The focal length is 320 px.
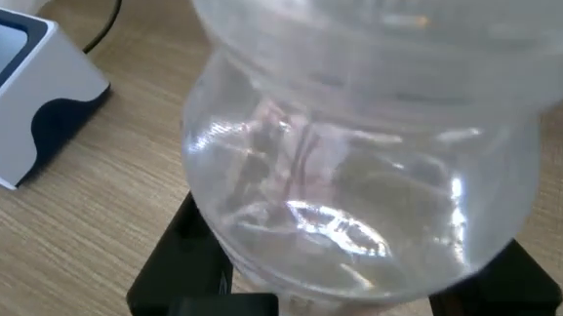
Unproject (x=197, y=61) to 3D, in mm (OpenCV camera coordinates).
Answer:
(-76, -87, 291)

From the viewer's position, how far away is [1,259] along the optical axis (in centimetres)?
20.2

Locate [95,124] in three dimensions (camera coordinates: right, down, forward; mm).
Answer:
(-149, -27, 258)

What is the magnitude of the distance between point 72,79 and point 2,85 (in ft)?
0.144

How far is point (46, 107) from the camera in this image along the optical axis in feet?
0.746

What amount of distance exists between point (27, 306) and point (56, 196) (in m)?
0.072

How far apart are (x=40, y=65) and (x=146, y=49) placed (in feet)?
0.348

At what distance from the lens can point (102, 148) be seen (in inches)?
9.63

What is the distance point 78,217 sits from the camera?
21.4 cm

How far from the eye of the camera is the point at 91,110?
10.21 inches

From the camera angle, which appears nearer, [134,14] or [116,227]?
[116,227]

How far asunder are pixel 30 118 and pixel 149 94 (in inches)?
3.31

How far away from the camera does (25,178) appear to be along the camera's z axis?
23.4cm

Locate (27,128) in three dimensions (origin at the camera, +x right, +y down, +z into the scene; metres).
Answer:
(-0.174, -0.021, 0.222)

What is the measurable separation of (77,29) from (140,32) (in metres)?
0.064

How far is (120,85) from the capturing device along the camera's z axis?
0.925 ft

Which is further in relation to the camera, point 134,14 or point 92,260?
point 134,14

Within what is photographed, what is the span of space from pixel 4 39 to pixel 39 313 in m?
0.173

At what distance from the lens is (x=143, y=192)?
22.0 cm

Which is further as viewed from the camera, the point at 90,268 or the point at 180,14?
the point at 180,14

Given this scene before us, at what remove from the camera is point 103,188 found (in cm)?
22.4
